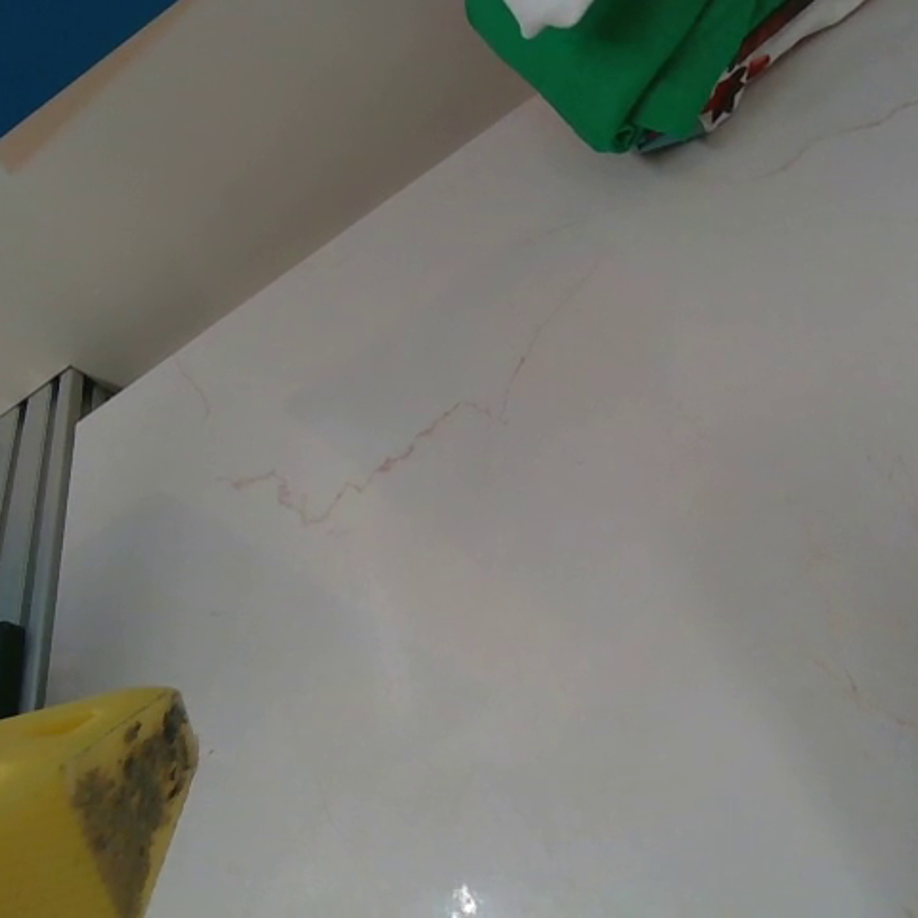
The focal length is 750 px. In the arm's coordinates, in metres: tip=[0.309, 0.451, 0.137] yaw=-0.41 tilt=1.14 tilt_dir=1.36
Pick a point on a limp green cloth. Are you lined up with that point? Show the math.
Limp green cloth: pixel (639, 65)
Where the gripper would land if lowered vertically: (762, 865)
Error right in the image ≈ 0.007 m (measured parallel to the ground, though from here the point appears left of the landing spot)
Error up in the image ≈ 0.281 m
Image right, in the arm's axes = (cos(yaw), sin(yaw)) = (cos(-0.41), sin(-0.41)) = (0.917, -0.399)
Image up, in the arm's axes = (-sin(yaw), cos(yaw)) = (0.399, 0.917)
Move = error right · image right + error up · image up = 0.007 · (0.917, -0.399) + 0.281 · (0.399, 0.917) = (0.119, 0.255) m
New position = tip + move = (0.309, 0.451) + (0.119, 0.255) = (0.428, 0.706) m
Length of the move = √(0.119² + 0.255²) = 0.281 m
Lined up (within 0.02 m)? 0.281 ≥ 0.02, so no
